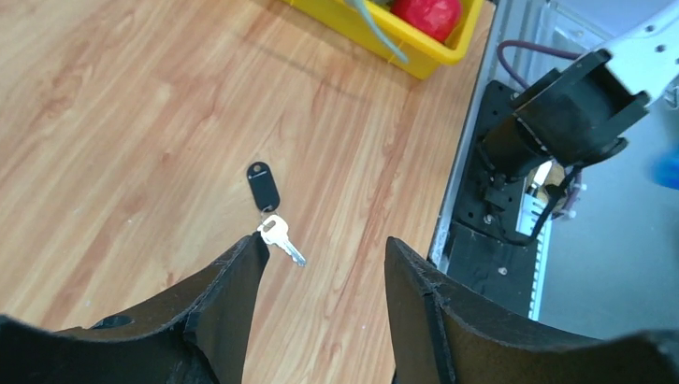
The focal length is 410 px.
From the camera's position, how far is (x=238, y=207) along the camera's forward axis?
35.5cm

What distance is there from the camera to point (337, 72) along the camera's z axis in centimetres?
44.1

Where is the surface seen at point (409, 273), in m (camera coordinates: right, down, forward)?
(0.019, 0.022, 0.111)

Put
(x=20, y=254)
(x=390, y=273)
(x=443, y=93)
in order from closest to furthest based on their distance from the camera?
(x=390, y=273), (x=20, y=254), (x=443, y=93)

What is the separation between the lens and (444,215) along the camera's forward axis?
421 millimetres

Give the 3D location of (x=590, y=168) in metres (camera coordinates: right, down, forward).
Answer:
(0.313, -0.029, 0.513)

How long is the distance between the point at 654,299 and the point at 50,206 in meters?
0.619

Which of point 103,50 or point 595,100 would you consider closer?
point 595,100

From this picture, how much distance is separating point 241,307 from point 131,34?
364 millimetres

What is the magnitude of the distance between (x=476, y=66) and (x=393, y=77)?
124 mm

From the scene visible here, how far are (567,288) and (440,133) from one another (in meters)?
0.214

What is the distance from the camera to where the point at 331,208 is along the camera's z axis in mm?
384

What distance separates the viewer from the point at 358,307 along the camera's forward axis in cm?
35.9

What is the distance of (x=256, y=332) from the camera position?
32.5 centimetres

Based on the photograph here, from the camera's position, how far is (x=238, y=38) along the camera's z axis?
0.416 m

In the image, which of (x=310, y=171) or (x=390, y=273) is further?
(x=310, y=171)

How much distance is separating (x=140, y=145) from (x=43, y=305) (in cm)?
14.5

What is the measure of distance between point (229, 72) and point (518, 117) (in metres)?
0.277

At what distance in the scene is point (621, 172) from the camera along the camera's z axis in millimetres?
529

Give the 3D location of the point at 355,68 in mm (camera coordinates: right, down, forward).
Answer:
(18, -137, 452)

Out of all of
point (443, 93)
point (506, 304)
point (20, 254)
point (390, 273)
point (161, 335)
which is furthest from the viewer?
point (443, 93)

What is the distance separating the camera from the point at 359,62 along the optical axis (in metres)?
0.457

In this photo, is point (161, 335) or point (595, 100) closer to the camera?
point (161, 335)
